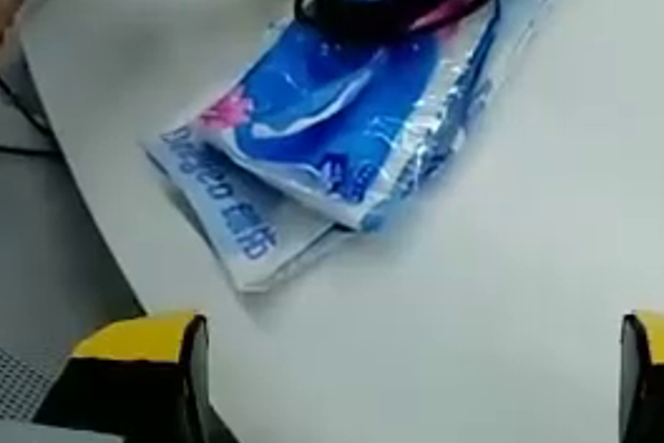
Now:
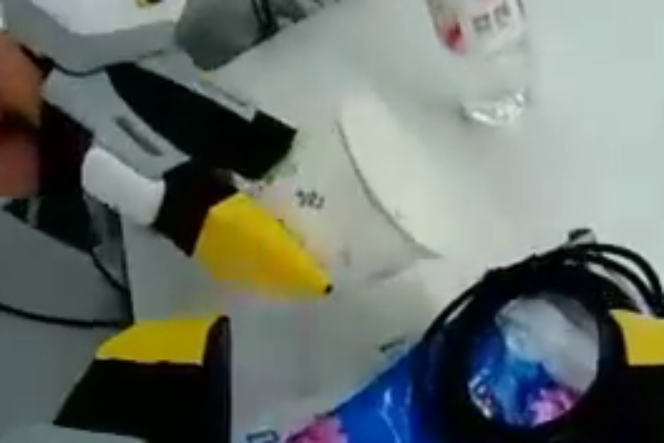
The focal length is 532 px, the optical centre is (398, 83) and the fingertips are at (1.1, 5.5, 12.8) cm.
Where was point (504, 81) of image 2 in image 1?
out of view
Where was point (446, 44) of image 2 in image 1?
out of view
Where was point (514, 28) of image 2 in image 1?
out of view
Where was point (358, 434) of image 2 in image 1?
[260, 88]
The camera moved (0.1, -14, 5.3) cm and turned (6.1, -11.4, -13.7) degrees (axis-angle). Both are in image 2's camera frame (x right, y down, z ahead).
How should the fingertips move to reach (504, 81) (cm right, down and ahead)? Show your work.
In image 1: out of view, so can't triangulate
Depth by eye ≈ 33.6 cm
Right of the camera = (x - centre x) * depth / focal length = (504 - 398) * 33.6 / 532 = 6.7 cm
Down from the camera = (y - centre y) * depth / focal length = (81 - 83) * 33.6 / 532 = -0.1 cm
From the fingertips = (right, down, depth) - fingertips = (6.7, -0.1, 33.6) - (1.1, 5.5, 12.8) = (5.6, -5.6, 20.8) cm
Would closing now pinch that exact spot? no
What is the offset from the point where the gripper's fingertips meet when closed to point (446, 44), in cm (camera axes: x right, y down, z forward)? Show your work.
In image 1: out of view, so can't triangulate
Depth by eye ≈ 32.6 cm
Right of the camera = (x - centre x) * depth / focal length = (446 - 398) * 32.6 / 532 = 2.9 cm
Down from the camera = (y - centre y) * depth / focal length = (44 - 83) * 32.6 / 532 = -2.4 cm
From the fingertips = (right, down, depth) - fingertips = (2.9, -2.4, 32.6) - (1.1, 5.5, 12.8) = (1.8, -7.9, 19.8) cm
Would closing now pinch that exact spot? no
